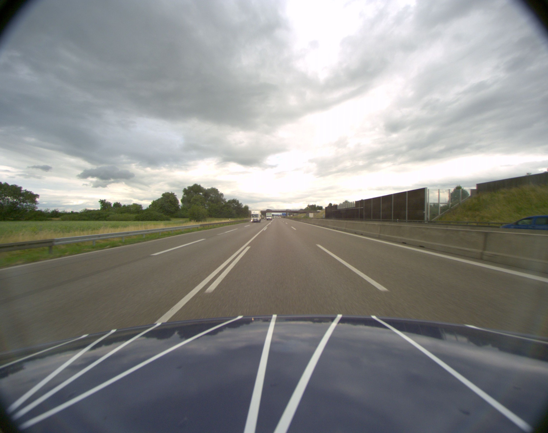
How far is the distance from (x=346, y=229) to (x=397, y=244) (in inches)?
299

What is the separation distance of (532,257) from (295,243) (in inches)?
330

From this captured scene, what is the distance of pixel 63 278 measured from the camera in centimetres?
565

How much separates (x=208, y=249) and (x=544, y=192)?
43.0 m

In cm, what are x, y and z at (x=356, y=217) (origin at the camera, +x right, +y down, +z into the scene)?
(2803, -26, 6642)

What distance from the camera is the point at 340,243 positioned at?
10885mm

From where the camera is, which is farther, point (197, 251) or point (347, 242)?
point (347, 242)

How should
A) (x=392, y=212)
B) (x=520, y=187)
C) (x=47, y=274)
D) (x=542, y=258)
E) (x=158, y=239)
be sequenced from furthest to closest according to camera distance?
(x=392, y=212) → (x=520, y=187) → (x=158, y=239) → (x=47, y=274) → (x=542, y=258)

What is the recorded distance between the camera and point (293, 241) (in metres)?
12.6

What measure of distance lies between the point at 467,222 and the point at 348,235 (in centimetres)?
2411

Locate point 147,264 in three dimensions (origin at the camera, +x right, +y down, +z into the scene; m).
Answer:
(-4.73, 1.71, 7.14)

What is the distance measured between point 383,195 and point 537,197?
24.8 metres

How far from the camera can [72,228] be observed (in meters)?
32.9

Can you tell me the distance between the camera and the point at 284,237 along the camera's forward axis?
14957mm

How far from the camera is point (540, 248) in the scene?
4.73 meters

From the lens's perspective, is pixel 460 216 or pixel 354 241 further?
pixel 460 216

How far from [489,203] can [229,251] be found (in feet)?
144

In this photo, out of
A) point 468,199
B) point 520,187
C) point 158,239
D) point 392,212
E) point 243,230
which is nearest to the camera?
point 158,239

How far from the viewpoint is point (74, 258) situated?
27.7 feet

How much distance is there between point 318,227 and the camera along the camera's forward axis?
25919mm

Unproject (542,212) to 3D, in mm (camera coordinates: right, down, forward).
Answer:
(32868, -741, 23623)

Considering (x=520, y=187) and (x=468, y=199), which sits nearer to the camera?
(x=520, y=187)

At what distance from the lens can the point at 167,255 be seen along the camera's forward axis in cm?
881
